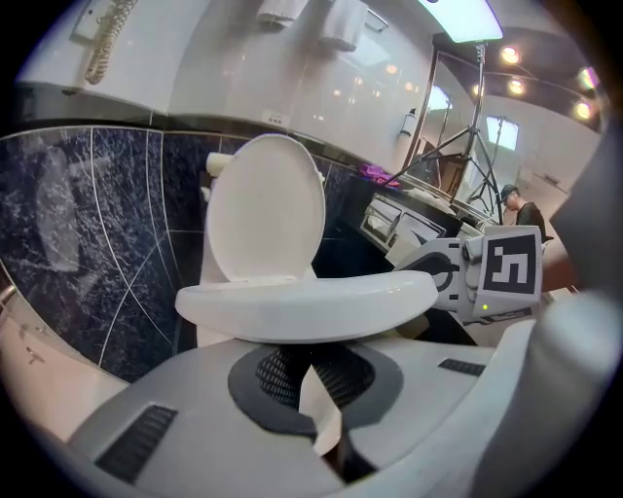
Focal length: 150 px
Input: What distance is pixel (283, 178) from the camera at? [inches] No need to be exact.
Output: Approx. 16 in.
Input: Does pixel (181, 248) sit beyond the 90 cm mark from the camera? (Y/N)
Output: N.
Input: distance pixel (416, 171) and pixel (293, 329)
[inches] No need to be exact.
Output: Approx. 43 in.
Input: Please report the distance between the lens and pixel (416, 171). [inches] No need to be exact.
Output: Approx. 29 in.
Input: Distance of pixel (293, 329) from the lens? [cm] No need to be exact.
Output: Approx. 7 cm.
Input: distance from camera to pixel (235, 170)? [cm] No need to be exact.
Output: Approx. 33 cm.
